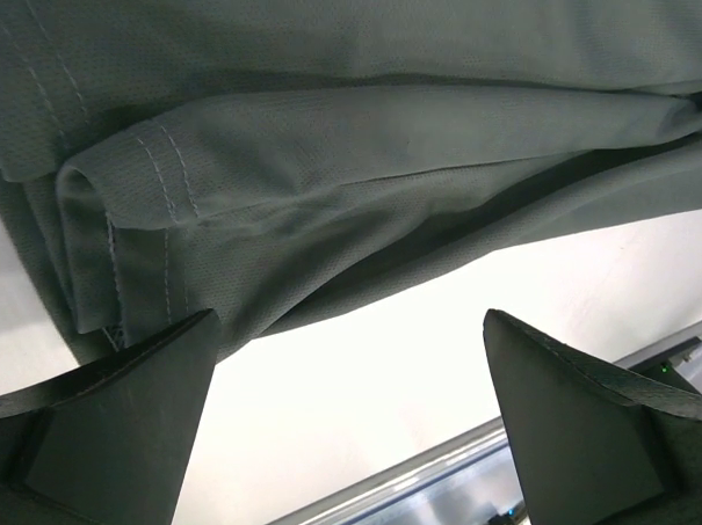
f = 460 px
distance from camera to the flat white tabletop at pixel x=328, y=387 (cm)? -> 26.6
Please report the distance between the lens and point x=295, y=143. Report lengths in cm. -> 12.7
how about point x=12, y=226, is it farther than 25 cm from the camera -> no
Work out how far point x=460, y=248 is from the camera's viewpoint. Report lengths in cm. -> 19.6
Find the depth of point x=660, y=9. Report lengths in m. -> 0.176
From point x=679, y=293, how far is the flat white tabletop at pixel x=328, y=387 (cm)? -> 39.9
